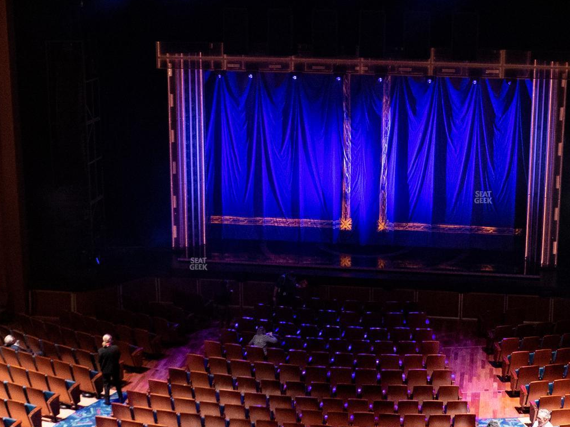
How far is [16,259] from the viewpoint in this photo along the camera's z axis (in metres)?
17.9

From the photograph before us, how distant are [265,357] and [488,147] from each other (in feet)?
23.2

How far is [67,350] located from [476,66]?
868 centimetres

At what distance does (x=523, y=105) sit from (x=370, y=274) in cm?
431

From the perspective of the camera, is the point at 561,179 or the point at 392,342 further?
the point at 561,179

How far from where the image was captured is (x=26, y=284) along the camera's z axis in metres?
18.0

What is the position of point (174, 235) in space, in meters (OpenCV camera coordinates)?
(-2.16, 0.43, 19.49)

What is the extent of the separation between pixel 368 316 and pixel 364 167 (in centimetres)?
381

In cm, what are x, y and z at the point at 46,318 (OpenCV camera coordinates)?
(-423, 187, 1776)

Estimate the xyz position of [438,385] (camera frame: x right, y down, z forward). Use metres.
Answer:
(2.05, 2.30, 13.05)

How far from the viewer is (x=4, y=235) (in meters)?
17.9

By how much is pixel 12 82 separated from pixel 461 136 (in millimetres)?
8323

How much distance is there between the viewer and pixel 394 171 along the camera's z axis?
757 inches

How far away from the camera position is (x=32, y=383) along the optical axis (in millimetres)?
13496

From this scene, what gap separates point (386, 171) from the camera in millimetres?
19269

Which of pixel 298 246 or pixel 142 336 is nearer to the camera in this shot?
pixel 142 336

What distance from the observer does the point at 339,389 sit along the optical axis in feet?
41.8

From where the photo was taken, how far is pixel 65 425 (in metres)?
13.1

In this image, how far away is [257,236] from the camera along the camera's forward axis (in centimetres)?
1991

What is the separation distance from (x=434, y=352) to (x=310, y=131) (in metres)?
6.37

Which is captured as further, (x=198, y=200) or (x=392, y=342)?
(x=198, y=200)
